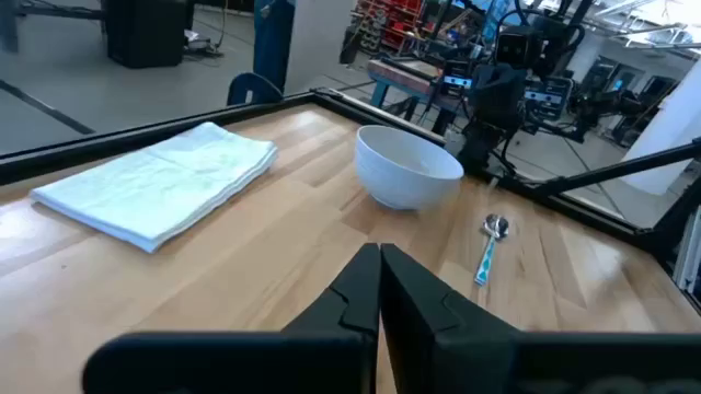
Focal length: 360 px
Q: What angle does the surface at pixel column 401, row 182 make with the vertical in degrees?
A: 17 deg
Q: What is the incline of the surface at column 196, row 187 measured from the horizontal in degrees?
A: 2 deg
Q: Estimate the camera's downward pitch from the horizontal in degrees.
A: 28 deg
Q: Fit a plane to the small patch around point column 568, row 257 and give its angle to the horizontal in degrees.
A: 0 deg
